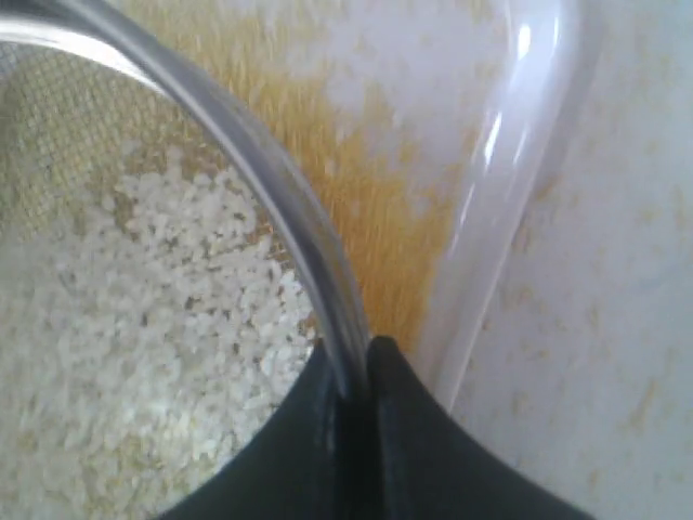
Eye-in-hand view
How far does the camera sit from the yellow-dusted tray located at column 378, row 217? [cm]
16.8 centimetres or so.
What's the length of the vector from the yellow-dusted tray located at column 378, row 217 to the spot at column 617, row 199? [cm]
They're about 7.0 centimetres apart.
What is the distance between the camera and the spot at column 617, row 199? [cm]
I'd estimate 15.7 centimetres.
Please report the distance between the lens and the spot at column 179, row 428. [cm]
I'd say 15.4 centimetres.
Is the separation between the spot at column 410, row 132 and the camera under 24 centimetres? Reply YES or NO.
YES
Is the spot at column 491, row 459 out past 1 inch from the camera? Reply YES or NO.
YES
